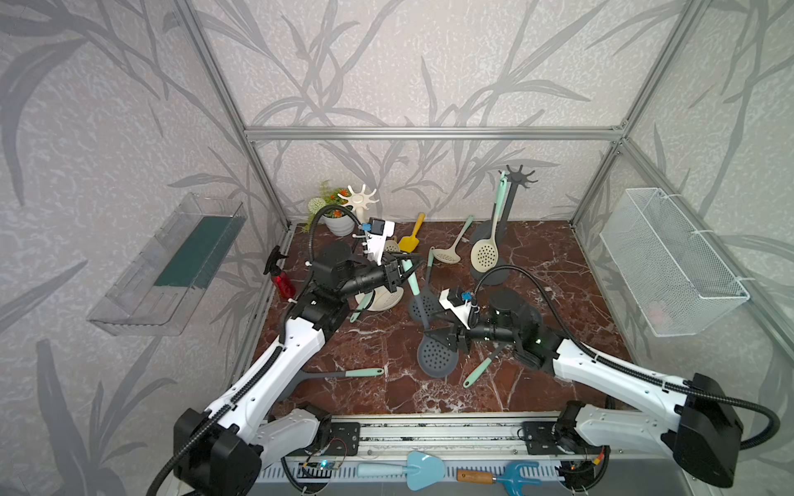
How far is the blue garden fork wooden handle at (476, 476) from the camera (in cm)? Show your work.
Actual size ≈ 8.8 cm
Edge pixels: (456, 473), (495, 478)
Size in pixels = √((495 − 456)² + (478 − 473)²) = 39 px
Focal length ≈ 300 px
Distance = focal length × actual size ÷ size in pixels = 300 × 8.8 ÷ 39 = 67.7 cm
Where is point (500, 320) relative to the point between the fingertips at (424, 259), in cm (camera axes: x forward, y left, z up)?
-7.6, -14.6, -11.5
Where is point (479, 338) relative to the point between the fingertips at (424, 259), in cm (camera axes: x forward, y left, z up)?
-2.2, -11.7, -16.7
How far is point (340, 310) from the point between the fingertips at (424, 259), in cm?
21.1
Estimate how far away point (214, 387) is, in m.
0.840
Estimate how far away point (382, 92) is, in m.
0.889
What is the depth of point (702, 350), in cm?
72.7
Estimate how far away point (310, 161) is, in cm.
105.5
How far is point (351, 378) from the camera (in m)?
0.847
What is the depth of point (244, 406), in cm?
41.2
